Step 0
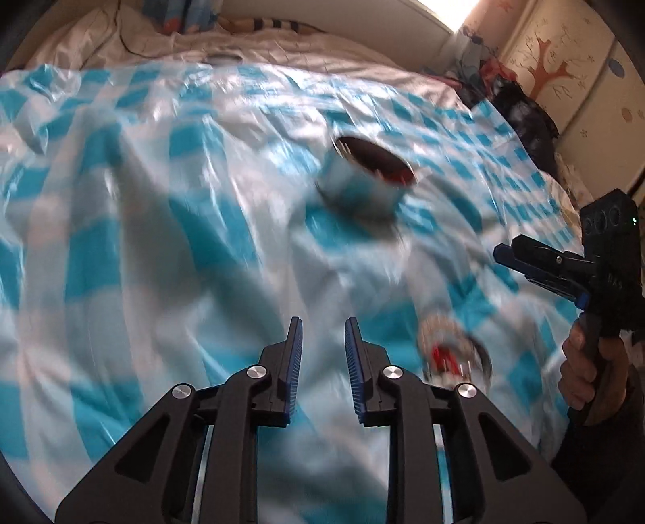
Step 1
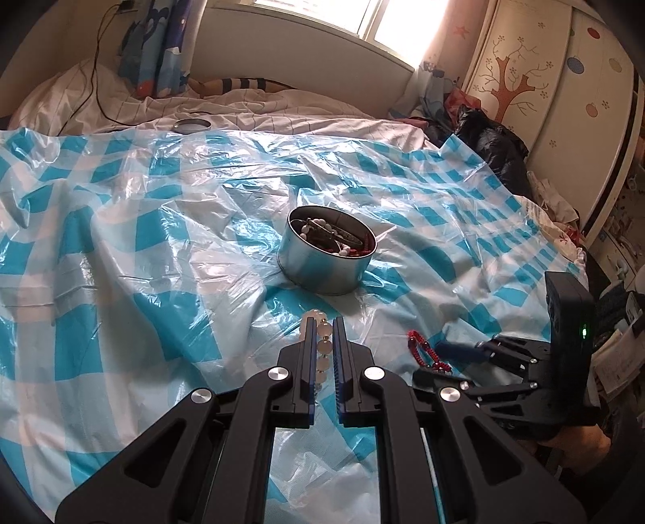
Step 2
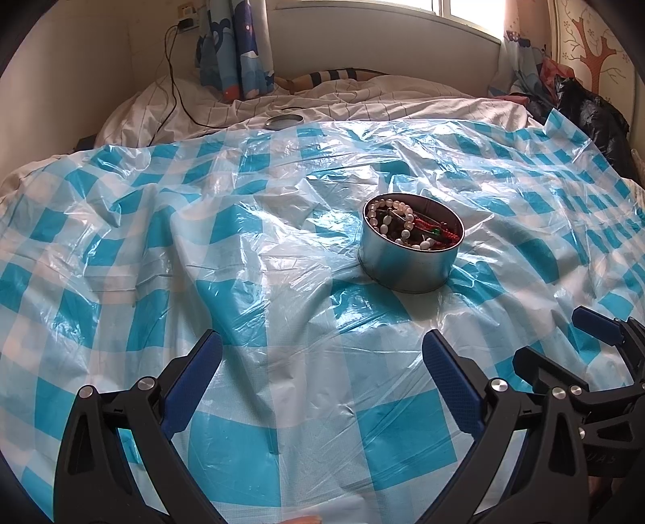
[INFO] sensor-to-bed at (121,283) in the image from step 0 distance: 0.121 m.
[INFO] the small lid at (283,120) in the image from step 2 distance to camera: 0.577 m.
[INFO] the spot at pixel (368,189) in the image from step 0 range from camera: 0.214 m.
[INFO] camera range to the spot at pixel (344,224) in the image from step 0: 0.218 m.
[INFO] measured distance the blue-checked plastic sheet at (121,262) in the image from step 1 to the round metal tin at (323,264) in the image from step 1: 0.177 m.
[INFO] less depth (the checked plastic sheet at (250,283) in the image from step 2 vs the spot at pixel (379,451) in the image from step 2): The spot at pixel (379,451) in the image from step 2.
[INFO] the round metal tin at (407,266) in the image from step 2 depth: 0.196 m.
